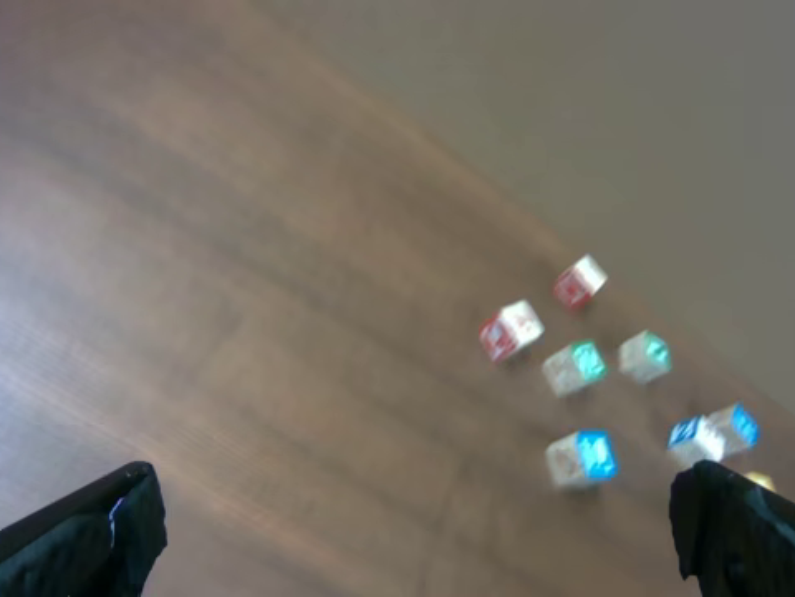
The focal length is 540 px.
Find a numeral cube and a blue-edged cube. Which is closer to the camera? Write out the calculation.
Numeral cube: pixel (582, 461), depth ≈ 36.3 cm
Blue-edged cube: pixel (696, 440), depth ≈ 44.9 cm
Compare the depths: 36.3 < 44.9
Closer to the camera: numeral cube
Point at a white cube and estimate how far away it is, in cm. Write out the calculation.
Pixel: (645, 355)
Endpoints: (620, 369), (666, 346)
Size in the image = sqrt((666 - 620)^2 + (369 - 346)^2) = 51 px
True size ≈ 4.6 cm
Depth = focal length * true size / size in the image = 540 * 4.6 / 51 = 48.7 cm
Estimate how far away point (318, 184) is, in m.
0.41
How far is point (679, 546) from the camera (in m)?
0.10
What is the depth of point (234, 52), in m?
0.44
